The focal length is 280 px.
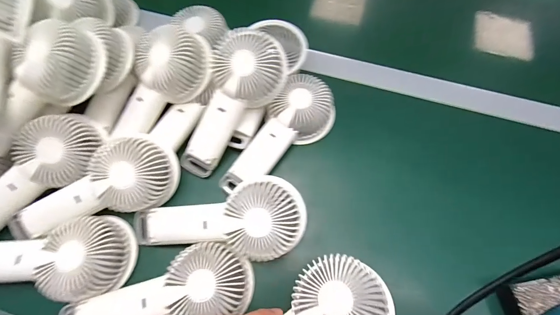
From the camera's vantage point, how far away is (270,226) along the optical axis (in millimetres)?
276

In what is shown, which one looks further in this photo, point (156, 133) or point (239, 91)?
point (156, 133)

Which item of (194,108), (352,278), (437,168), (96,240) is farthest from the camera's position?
(437,168)

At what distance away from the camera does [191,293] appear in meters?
0.26

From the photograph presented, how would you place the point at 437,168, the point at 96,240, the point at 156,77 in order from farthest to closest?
1. the point at 437,168
2. the point at 156,77
3. the point at 96,240

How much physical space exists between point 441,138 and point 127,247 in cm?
60.1

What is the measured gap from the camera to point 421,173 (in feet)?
2.08

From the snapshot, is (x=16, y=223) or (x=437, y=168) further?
(x=437, y=168)

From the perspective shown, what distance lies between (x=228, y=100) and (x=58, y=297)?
25.6cm

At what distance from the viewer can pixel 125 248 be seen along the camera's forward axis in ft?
0.99

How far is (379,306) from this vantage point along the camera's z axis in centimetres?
22.7

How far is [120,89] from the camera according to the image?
363mm

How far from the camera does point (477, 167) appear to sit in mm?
554

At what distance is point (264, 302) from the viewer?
31.0cm

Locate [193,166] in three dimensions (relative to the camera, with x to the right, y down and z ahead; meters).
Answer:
(-0.106, 0.011, 0.340)

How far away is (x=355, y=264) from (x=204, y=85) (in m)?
0.26

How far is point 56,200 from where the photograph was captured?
301 mm

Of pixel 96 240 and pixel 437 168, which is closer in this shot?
pixel 96 240

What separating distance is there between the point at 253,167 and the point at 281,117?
0.07m

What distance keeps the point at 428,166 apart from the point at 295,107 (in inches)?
16.99

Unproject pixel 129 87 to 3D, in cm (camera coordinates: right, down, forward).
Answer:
(-19.9, -9.3, 36.9)

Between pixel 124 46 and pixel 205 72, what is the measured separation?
10.8cm

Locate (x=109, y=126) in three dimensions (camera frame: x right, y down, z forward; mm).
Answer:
(-218, -40, 356)
